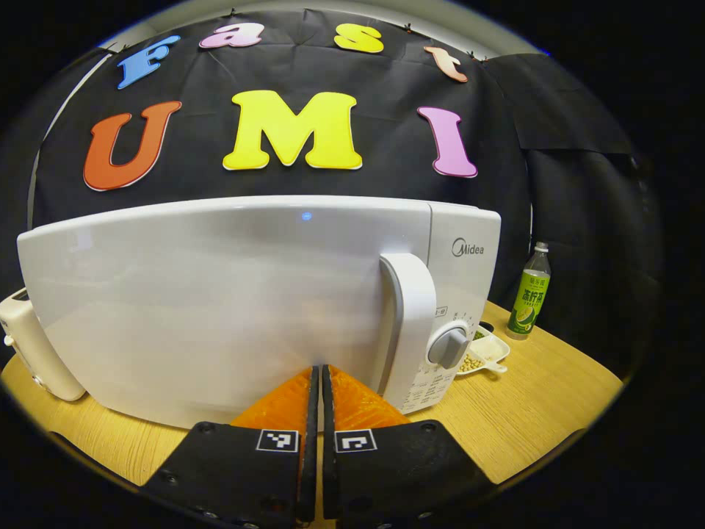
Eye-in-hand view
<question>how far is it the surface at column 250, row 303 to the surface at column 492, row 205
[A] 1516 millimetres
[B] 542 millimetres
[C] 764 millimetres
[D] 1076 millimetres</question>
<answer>[C] 764 millimetres</answer>
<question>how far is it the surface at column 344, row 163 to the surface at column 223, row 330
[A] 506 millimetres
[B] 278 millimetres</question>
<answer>[A] 506 millimetres</answer>
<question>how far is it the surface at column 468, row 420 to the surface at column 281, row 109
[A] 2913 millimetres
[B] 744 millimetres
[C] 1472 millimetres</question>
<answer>[B] 744 millimetres</answer>
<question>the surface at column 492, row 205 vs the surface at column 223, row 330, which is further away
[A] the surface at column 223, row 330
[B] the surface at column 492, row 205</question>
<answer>[B] the surface at column 492, row 205</answer>
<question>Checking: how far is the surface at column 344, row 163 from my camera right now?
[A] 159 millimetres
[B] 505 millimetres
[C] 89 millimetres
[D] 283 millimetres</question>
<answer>[B] 505 millimetres</answer>
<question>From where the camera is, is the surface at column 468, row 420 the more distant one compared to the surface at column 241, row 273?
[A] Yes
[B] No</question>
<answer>[A] Yes</answer>
